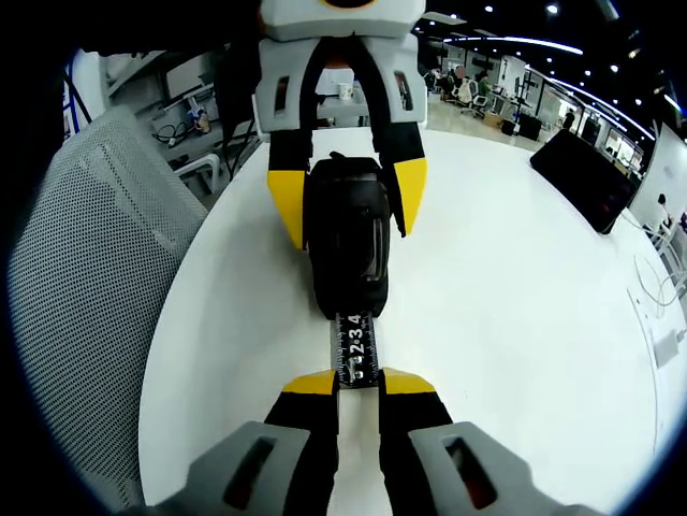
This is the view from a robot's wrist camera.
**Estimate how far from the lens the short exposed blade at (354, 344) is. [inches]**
5.1 inches.

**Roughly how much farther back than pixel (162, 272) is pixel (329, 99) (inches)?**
27.3 inches.

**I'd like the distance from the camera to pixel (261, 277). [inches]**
6.8 inches.

